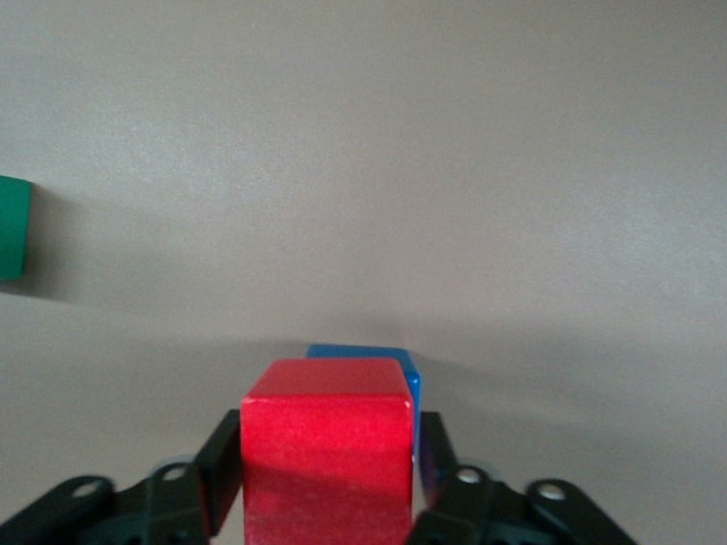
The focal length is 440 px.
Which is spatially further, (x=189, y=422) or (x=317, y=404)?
(x=189, y=422)

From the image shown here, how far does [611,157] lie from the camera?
21.9 centimetres

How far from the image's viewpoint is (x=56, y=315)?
22.1cm

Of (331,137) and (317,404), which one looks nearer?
(317,404)

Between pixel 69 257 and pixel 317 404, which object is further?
pixel 69 257

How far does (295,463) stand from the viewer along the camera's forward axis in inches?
4.97

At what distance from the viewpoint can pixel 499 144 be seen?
218mm

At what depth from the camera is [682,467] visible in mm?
227

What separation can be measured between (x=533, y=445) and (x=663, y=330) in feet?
0.292

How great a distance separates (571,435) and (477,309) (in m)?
0.083

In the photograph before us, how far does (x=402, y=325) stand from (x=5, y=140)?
21.8 cm

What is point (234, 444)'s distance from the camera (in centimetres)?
13.6

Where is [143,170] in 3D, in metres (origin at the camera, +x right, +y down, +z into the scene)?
(-0.111, -0.052, 0.217)

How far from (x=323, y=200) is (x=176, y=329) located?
0.099 meters

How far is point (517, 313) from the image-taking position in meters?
0.222

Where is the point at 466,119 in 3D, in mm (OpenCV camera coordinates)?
(49, -77, 217)

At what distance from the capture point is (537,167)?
0.219 meters

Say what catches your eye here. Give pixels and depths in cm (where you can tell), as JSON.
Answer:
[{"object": "small glossy pure-red cube", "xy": [327, 449], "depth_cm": 12.6}, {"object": "small solid blue cube", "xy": [392, 353]}]
